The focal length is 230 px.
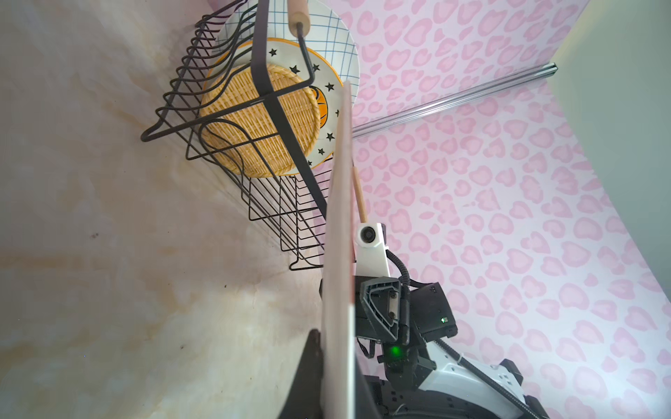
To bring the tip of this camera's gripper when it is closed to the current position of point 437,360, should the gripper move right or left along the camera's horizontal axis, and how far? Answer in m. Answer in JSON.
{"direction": "right", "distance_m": 0.164}

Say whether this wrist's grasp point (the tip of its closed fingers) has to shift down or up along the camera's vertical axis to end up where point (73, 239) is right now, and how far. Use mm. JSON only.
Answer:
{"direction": "up", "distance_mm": 30}

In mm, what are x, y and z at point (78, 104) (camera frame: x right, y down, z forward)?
(-210, -83, 198)

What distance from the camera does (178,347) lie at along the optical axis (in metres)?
0.23

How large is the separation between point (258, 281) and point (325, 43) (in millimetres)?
383

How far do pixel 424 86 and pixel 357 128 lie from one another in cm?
27.0

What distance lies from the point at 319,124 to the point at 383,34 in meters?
0.43

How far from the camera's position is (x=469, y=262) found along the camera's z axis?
772 millimetres

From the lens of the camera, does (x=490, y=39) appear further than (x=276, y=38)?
Yes

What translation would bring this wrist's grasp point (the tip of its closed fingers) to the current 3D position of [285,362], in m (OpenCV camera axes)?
(-0.075, 0.216, 0.343)

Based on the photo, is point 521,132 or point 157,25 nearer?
point 157,25

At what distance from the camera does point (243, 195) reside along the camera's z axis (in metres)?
0.42

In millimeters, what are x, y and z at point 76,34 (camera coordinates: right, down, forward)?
(-223, -147, 209)

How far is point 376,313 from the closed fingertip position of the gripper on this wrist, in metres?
0.18

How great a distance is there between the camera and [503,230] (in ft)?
2.53

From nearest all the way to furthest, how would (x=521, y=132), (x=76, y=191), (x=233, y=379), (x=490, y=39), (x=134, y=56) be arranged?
1. (x=76, y=191)
2. (x=134, y=56)
3. (x=233, y=379)
4. (x=490, y=39)
5. (x=521, y=132)

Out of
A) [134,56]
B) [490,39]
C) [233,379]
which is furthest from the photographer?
[490,39]

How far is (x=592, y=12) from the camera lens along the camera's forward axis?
0.69m

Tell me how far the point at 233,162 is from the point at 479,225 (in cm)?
79.4

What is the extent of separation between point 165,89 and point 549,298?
3.391 ft

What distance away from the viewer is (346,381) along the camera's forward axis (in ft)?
0.21

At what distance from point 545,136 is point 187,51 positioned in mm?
1064

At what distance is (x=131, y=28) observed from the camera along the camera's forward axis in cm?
27.0

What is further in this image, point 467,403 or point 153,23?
point 467,403

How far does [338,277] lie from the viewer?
82 mm

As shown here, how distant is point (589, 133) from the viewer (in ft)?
2.45

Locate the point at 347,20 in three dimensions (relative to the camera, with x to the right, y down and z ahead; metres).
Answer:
(0.053, -0.440, 0.584)
